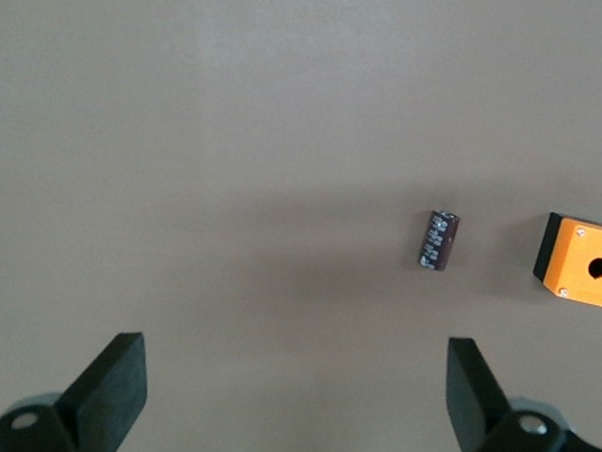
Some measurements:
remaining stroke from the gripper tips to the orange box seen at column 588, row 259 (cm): 34
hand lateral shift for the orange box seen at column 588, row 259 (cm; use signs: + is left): -27
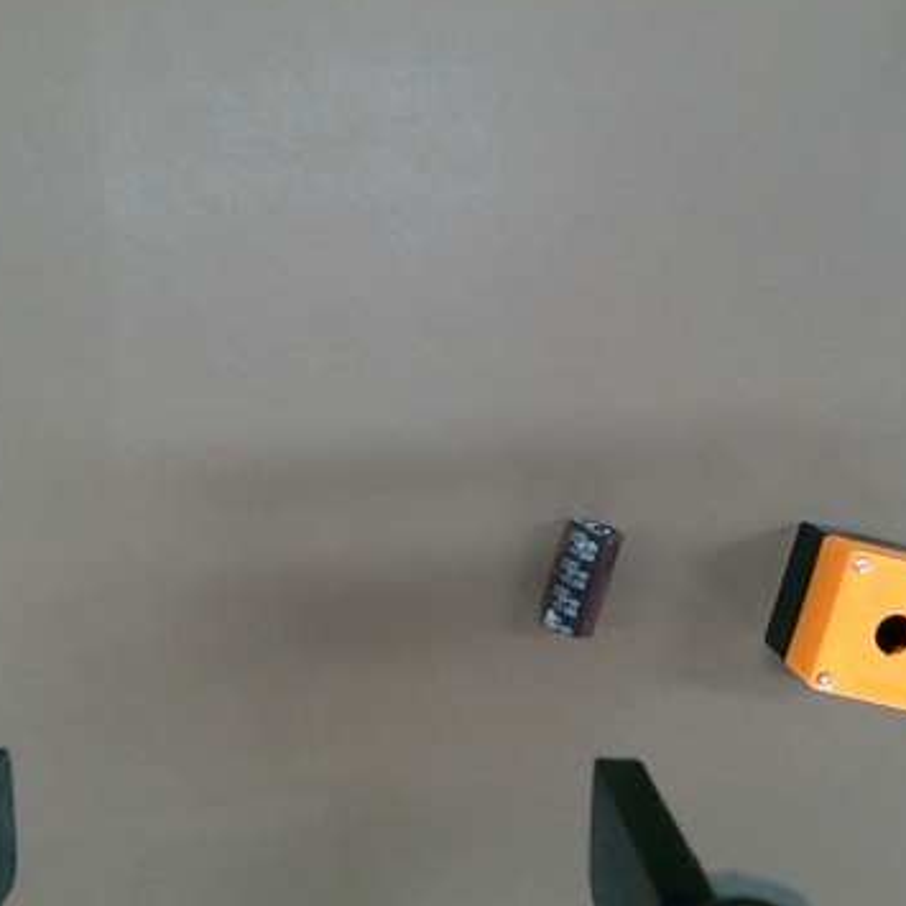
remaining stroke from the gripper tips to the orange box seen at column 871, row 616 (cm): 33
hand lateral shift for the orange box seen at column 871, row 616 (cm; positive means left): -27
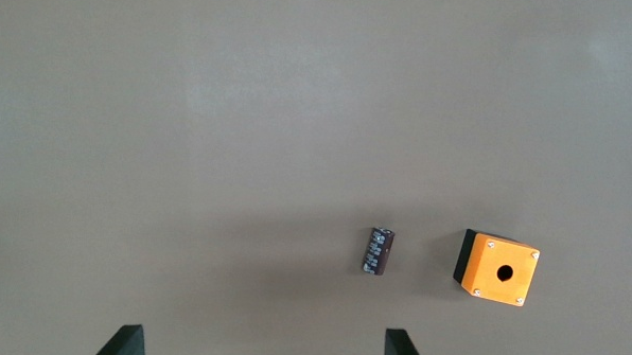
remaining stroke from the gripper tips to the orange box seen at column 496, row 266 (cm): 34
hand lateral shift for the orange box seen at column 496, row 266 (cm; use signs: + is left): -27
